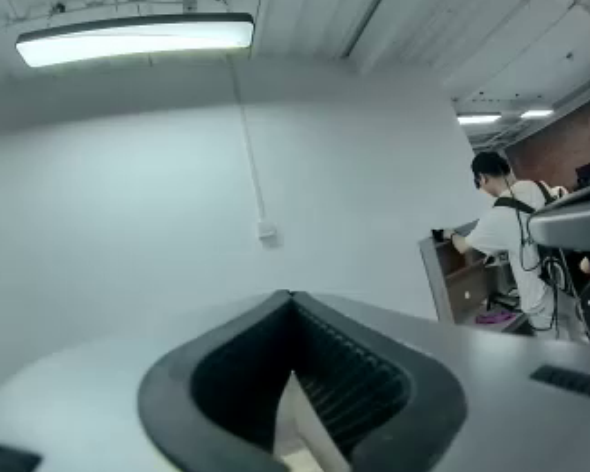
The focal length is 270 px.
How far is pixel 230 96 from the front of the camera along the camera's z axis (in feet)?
5.226

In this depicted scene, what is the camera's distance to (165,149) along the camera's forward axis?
143.7cm

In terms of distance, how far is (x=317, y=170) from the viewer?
1693 millimetres

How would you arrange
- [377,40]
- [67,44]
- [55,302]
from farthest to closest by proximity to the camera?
[377,40] → [55,302] → [67,44]

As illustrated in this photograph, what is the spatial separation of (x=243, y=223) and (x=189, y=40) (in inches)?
39.41

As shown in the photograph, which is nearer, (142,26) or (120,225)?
(142,26)

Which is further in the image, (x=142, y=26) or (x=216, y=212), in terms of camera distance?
(x=216, y=212)

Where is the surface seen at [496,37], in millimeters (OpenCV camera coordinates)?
(2088, -1839, 1885)

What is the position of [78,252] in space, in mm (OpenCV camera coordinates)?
(-1129, 146, 1247)

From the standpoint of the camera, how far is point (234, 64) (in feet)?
5.350

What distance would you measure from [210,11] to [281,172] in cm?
107.6

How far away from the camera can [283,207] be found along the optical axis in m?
1.597

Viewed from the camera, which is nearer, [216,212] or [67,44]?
[67,44]

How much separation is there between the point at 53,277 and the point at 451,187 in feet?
8.903

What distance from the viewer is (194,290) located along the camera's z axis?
4.613 ft

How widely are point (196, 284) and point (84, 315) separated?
0.615 meters

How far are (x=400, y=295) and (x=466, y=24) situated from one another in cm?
230.3

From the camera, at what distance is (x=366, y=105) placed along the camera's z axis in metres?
1.891

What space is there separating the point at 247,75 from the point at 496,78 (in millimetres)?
3356

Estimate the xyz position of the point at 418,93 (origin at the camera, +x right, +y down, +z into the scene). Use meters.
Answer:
(1.140, -1.226, 2.093)

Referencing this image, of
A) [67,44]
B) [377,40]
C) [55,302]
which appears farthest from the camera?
[377,40]

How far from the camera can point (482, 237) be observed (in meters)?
1.362

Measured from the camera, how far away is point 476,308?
1.894 m
